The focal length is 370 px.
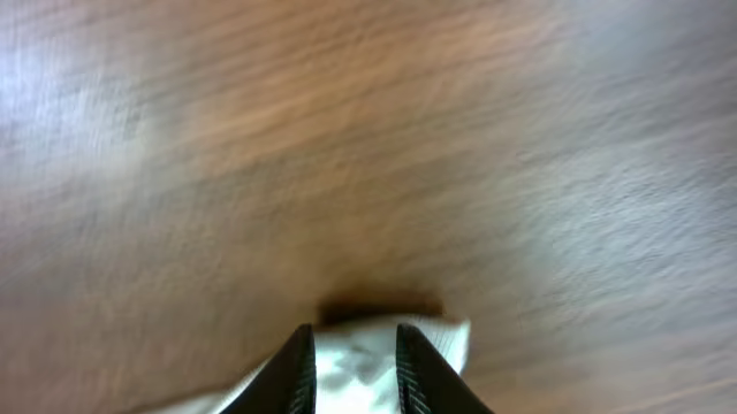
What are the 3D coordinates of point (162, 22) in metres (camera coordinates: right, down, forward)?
(-0.039, -0.035, 0.071)

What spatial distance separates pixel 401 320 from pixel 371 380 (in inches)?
0.76

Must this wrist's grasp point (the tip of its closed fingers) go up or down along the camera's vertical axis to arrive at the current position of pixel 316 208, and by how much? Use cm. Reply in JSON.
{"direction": "up", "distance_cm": 3.4}

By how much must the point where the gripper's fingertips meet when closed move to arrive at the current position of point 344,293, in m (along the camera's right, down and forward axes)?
(-0.005, -0.012, 0.003)

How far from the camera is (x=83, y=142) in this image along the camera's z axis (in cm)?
7.8

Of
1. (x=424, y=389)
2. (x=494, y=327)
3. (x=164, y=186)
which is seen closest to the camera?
(x=424, y=389)

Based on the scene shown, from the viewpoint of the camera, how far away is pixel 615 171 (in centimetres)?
9.1

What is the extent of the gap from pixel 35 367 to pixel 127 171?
0.214 feet

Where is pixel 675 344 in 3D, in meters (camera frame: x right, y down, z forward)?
(0.097, 0.044, 0.116)

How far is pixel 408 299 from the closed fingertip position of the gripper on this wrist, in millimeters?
16

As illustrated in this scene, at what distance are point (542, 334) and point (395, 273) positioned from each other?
2.00 inches

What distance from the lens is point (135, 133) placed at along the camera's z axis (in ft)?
0.26

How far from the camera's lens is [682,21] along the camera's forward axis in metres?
0.08

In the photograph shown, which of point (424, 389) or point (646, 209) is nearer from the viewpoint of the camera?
point (424, 389)

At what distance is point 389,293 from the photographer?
0.10 meters

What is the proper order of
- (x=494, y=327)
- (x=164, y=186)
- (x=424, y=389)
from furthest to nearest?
(x=494, y=327)
(x=164, y=186)
(x=424, y=389)

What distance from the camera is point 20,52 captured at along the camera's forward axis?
0.07 meters

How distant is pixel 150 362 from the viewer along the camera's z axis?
0.10m

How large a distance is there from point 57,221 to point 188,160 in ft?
0.11

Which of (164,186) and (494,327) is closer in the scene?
(164,186)

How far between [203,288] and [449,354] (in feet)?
0.23

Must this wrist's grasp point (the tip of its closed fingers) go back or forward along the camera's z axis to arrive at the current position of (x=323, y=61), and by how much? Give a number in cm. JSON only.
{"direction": "back", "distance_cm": 1.9}

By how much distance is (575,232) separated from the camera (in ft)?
0.32

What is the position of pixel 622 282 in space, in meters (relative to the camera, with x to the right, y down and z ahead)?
(0.073, 0.022, 0.104)

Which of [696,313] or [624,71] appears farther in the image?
[696,313]

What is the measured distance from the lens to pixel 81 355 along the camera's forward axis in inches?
3.90
